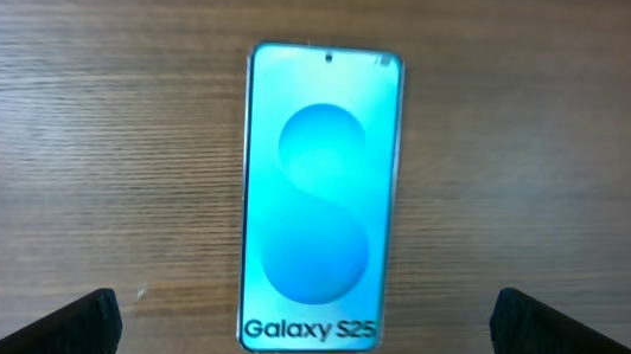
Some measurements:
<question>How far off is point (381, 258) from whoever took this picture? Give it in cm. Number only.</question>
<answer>19.0</answer>
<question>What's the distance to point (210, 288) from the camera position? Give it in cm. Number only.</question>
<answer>18.6</answer>
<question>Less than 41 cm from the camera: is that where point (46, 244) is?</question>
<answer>yes</answer>
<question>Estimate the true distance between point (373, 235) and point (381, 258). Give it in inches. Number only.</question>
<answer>0.5</answer>
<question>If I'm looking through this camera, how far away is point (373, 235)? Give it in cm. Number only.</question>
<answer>18.7</answer>
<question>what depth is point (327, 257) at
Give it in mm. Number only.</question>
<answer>186</answer>
